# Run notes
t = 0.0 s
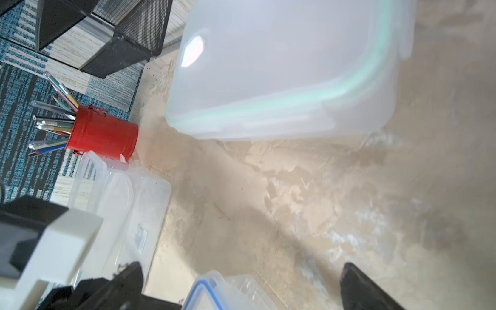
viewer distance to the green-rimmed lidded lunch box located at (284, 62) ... 4.6 in
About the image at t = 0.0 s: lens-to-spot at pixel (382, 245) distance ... 5.0 in
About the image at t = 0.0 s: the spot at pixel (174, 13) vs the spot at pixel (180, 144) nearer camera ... The spot at pixel (180, 144)
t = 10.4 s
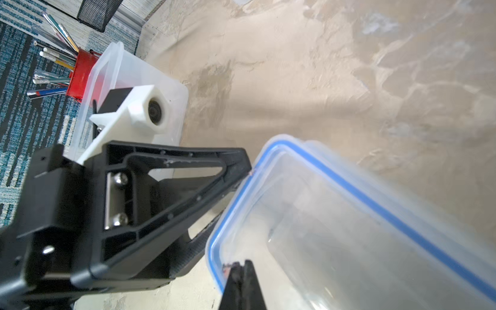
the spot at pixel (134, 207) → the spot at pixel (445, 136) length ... 6.5 in
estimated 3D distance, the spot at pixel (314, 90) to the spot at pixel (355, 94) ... 1.2 in
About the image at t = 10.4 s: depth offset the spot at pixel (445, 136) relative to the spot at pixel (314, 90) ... -2.2 in
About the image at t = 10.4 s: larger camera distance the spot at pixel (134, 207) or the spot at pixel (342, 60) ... The spot at pixel (342, 60)
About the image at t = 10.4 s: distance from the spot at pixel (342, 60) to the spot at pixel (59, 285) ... 8.2 in
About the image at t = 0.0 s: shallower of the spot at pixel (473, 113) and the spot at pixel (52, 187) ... The spot at pixel (473, 113)
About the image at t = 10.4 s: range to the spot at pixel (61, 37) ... 15.0 in
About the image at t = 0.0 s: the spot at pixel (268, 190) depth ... 7.6 in
